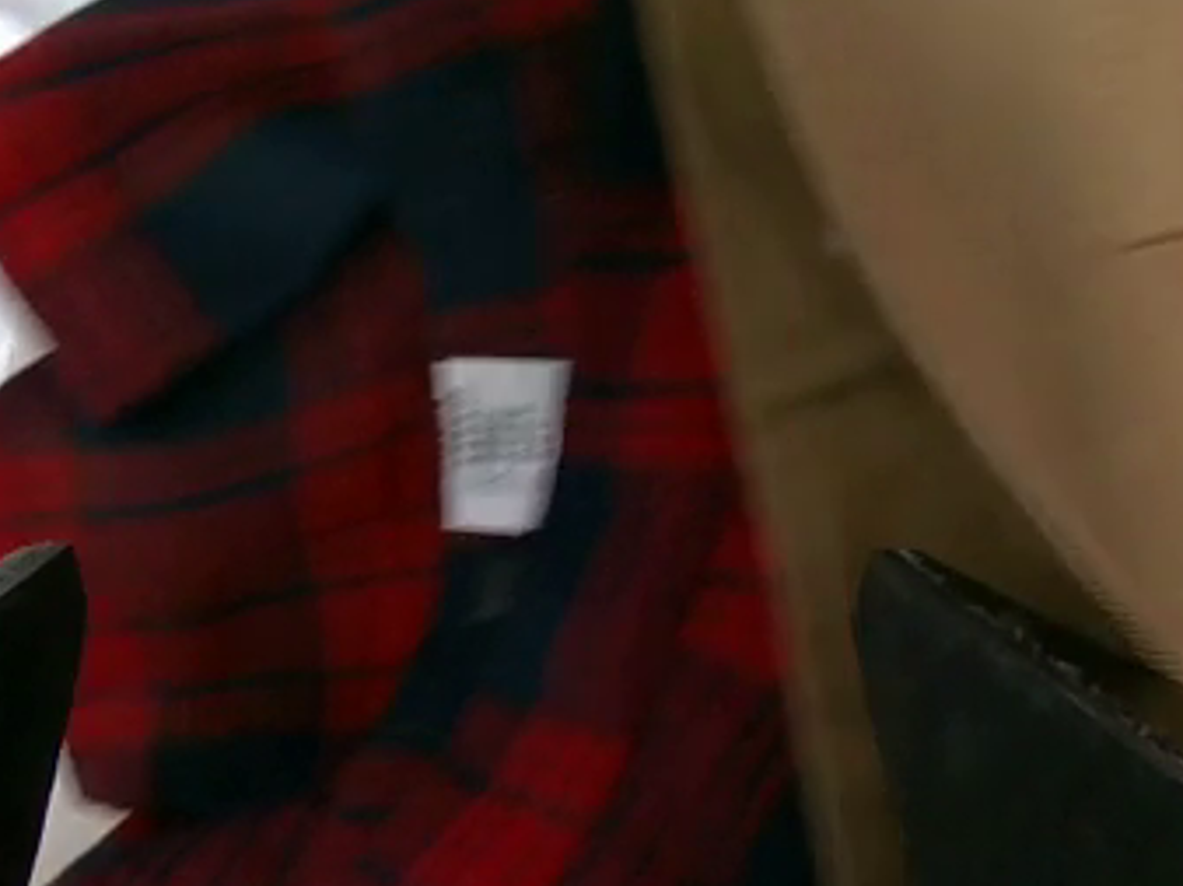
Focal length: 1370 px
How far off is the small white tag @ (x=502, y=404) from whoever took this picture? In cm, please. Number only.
23.2
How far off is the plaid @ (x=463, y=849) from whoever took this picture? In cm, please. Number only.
19.9
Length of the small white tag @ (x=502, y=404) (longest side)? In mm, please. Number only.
30
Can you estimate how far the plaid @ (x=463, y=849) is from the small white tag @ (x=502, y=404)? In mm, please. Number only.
74
